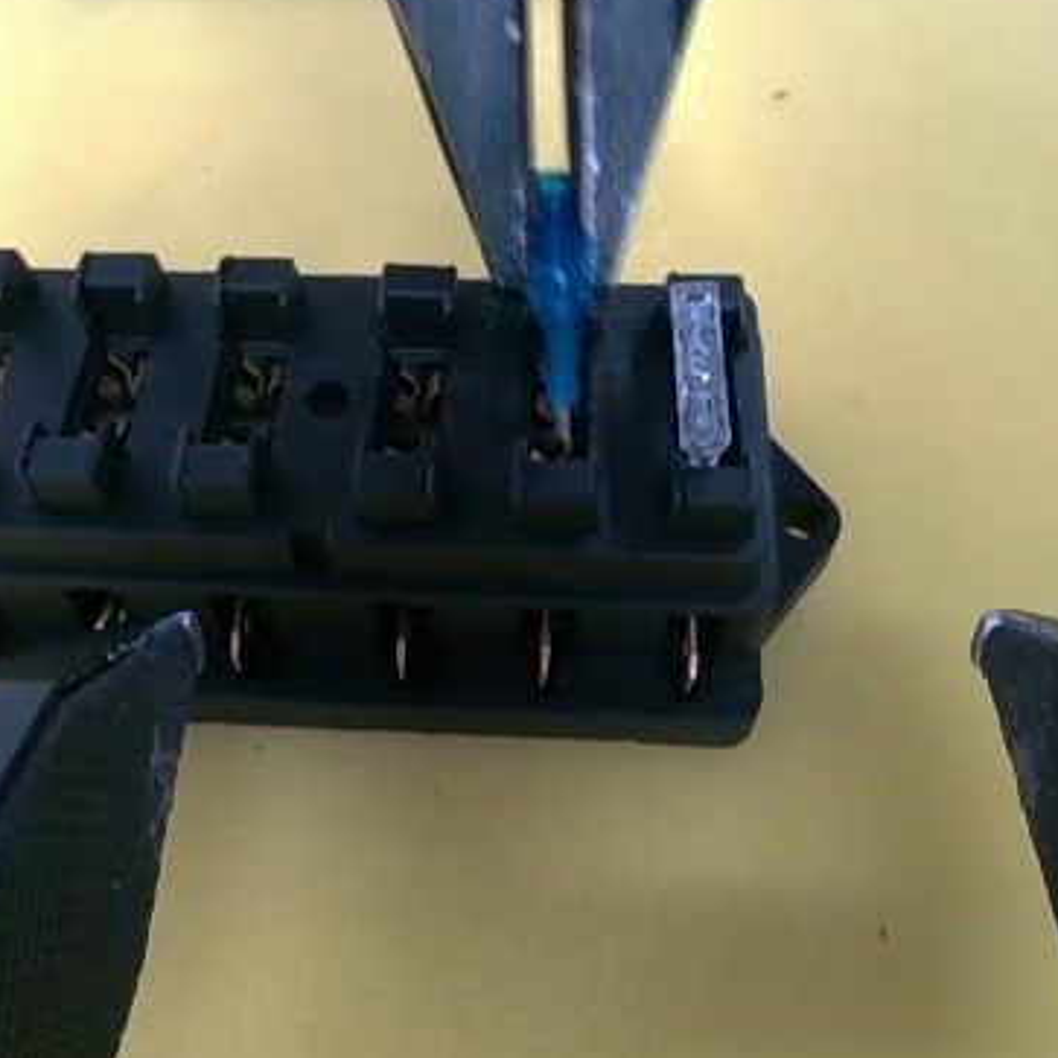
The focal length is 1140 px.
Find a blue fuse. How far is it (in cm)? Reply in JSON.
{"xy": [552, 301], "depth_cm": 10.6}
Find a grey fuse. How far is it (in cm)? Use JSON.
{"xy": [706, 368], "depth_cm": 10.8}
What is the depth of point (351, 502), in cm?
10.6
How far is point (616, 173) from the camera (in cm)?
9.8
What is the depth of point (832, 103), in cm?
17.0
